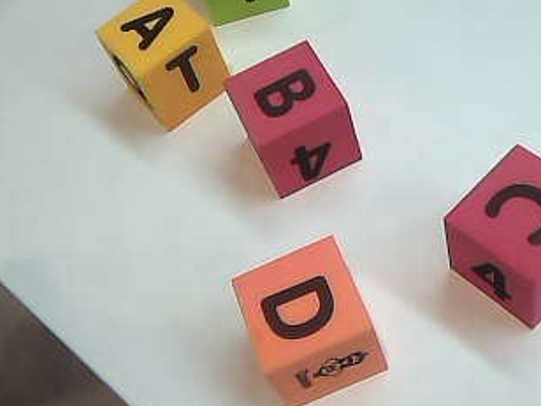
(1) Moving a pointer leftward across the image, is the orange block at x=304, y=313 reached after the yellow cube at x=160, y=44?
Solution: no
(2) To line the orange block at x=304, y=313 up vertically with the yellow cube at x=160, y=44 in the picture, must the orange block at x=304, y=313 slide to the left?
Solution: yes
